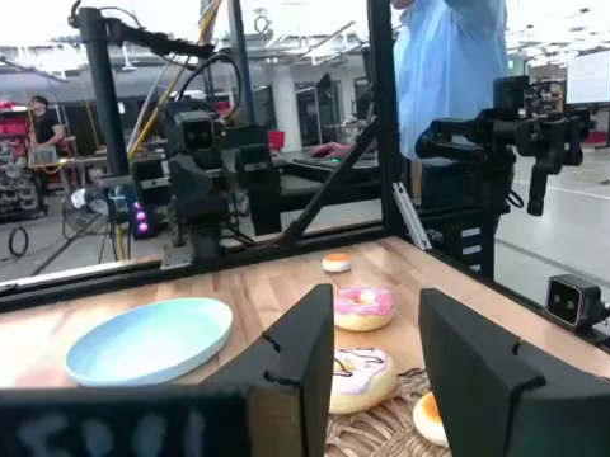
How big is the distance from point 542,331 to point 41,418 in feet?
1.54

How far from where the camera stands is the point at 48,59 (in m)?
4.19

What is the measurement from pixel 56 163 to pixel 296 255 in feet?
14.56

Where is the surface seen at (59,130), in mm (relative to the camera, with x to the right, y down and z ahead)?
(-2465, -993, 4385)

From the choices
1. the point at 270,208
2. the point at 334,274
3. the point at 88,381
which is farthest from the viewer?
the point at 270,208

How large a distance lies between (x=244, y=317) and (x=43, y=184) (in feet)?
15.93

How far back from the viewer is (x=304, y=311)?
0.09 meters

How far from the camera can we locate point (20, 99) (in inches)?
169.06

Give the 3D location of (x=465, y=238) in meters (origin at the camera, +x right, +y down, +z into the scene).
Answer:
(0.358, 0.021, 0.885)

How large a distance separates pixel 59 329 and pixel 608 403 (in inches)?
27.13

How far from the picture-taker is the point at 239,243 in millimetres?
808

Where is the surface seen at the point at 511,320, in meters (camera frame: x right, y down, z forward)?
(0.232, 0.103, 0.439)

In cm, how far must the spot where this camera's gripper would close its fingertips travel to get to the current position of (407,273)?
50.9

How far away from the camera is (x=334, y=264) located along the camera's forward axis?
2.209 feet

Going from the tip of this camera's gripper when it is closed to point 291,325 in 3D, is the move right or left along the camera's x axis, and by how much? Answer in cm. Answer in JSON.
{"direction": "left", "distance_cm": 2.3}

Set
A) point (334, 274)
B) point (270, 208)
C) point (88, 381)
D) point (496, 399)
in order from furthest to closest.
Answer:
point (270, 208), point (334, 274), point (88, 381), point (496, 399)

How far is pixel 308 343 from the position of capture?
73 millimetres

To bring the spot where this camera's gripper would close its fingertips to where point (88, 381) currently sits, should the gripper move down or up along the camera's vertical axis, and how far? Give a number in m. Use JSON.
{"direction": "down", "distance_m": 0.139}

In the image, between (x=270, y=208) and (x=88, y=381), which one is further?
(x=270, y=208)

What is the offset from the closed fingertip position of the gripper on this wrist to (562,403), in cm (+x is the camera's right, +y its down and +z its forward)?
(1.1, 0.1, -6.1)

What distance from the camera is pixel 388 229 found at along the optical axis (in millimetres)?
817

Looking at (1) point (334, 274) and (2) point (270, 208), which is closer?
(1) point (334, 274)

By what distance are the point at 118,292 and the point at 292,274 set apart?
291 millimetres

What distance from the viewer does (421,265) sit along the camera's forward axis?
0.61 meters

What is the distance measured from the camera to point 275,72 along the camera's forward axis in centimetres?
380.4

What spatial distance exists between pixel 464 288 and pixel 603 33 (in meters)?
5.13

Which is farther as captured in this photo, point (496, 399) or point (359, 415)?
point (359, 415)
